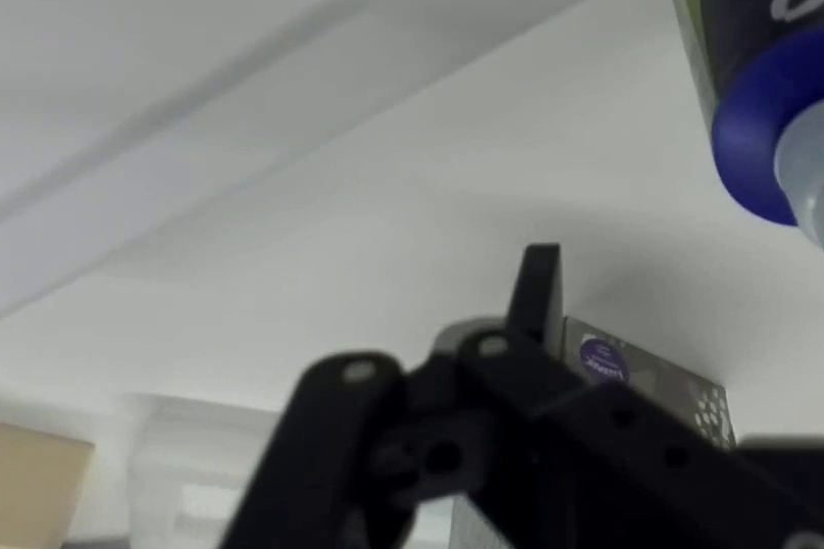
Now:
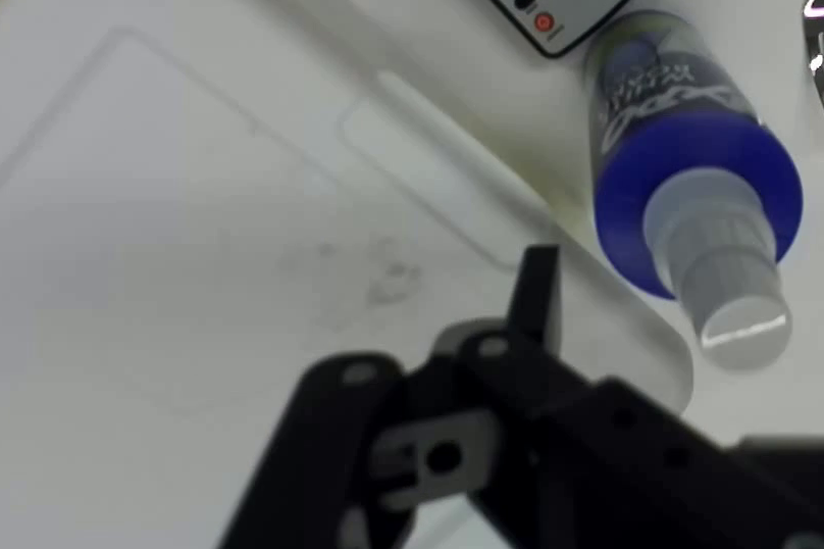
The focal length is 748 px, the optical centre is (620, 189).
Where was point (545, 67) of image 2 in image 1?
out of view
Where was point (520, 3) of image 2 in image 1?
out of view
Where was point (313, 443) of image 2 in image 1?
on the gripper
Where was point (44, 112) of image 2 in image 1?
out of view
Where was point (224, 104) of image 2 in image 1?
out of view
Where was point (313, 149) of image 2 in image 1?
out of view
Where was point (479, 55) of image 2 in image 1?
out of view
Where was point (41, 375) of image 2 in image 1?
out of view
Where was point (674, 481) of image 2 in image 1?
on the gripper
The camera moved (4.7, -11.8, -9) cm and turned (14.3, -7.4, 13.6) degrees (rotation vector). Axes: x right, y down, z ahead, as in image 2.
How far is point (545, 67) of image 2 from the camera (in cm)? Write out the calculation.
Match in image 1: out of view, so can't triangulate
Estimated depth ≈ 29.6 cm
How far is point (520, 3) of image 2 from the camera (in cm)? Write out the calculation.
Match in image 1: out of view, so can't triangulate
Estimated depth ≈ 27.2 cm
